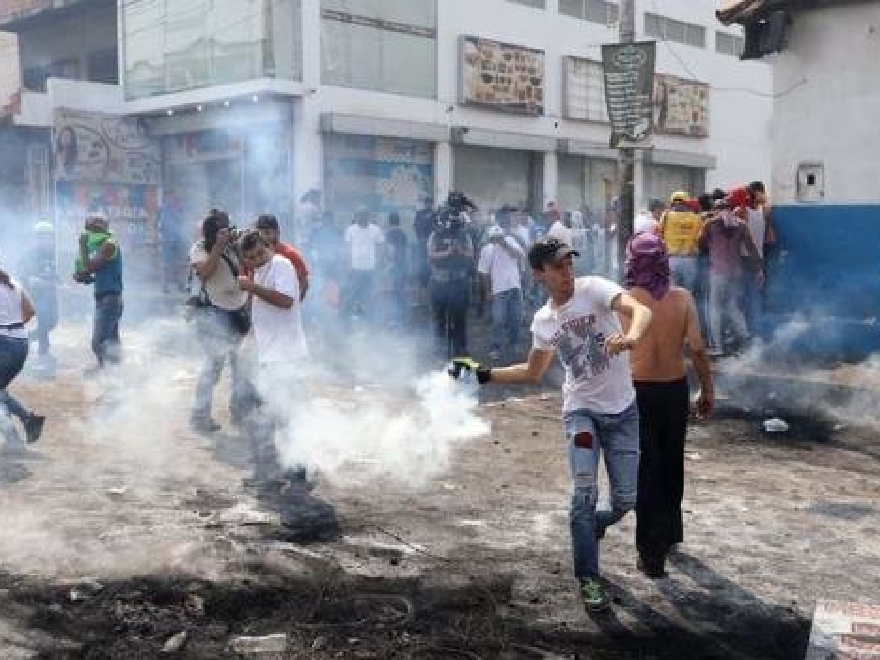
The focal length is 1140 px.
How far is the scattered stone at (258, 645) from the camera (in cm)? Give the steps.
Edges: (229, 647), (289, 643)
Real size ≈ 23.7 cm
Size in the image = √((289 - 229)² + (647 - 643)²) = 60 px
Distance from the camera = focal length × real size / size in the image = 1140 × 23.7 / 60 = 450.3 cm
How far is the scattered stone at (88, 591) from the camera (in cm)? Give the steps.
Edges: (69, 599), (100, 582)
Real size ≈ 15.9 cm
Size in the image = √((100 - 69)² + (599 - 582)²) = 35 px
Distance from the camera = focal length × real size / size in the image = 1140 × 15.9 / 35 = 517.9 cm
